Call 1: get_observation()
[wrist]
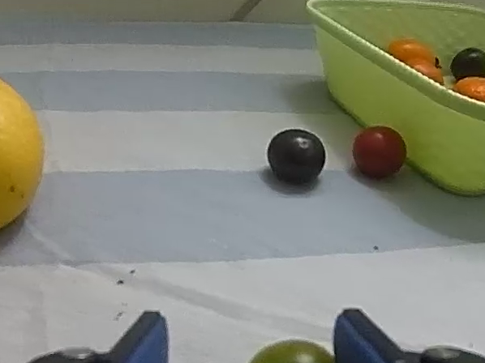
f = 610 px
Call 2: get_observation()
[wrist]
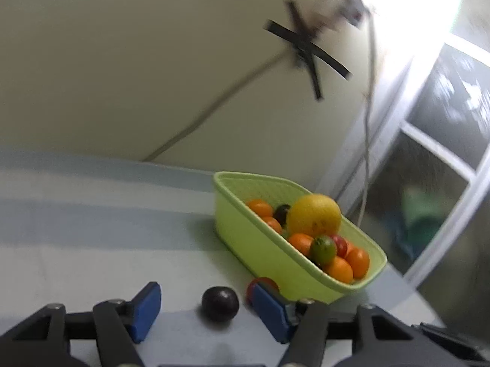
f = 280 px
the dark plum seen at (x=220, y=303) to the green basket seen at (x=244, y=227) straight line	3.0 inches.
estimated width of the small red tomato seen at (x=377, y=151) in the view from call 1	1.1 inches.
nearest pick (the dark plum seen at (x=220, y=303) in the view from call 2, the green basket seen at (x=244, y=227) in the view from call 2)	The dark plum.
